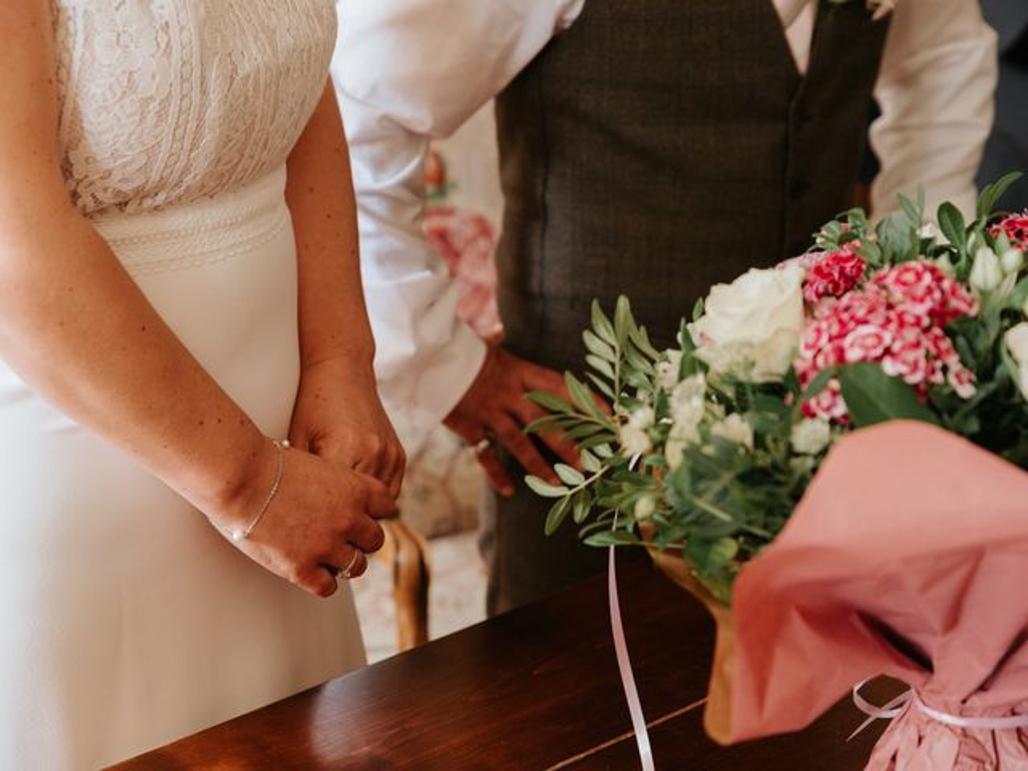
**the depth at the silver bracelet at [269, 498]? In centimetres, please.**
116.0cm

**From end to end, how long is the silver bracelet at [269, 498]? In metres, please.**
0.063m

